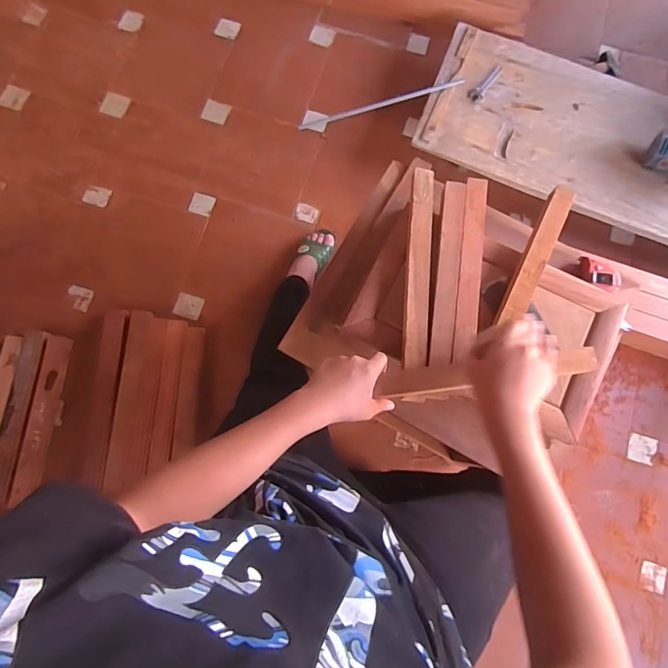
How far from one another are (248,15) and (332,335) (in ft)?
4.343

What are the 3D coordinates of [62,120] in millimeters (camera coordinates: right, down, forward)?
(-854, -670, 1402)

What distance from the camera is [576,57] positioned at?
4.628 ft

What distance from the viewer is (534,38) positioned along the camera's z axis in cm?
143.4

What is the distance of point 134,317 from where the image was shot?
1.215m

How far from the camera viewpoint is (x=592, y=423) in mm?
1174

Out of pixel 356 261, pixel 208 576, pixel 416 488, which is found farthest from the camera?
pixel 416 488

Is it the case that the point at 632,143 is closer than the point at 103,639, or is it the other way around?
the point at 103,639

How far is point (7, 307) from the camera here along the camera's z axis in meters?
1.249

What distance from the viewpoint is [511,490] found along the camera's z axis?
447 millimetres

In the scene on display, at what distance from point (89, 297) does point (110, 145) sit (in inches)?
19.53

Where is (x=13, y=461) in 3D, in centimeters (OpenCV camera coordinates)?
(-81.5, 32.6, 113.9)

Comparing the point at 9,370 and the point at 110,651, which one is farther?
the point at 9,370

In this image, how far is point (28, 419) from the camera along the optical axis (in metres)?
1.151

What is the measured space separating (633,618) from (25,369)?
5.450ft

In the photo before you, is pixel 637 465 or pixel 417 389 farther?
pixel 637 465

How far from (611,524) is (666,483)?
0.183m

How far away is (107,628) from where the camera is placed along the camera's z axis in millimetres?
236

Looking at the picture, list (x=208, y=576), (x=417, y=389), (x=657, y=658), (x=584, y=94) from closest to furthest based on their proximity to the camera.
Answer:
1. (x=208, y=576)
2. (x=417, y=389)
3. (x=657, y=658)
4. (x=584, y=94)

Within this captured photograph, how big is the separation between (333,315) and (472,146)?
772 millimetres

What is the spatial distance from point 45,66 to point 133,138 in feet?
1.313

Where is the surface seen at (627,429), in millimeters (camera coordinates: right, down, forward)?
(783, 256, 1189)

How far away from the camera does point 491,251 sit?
714 millimetres
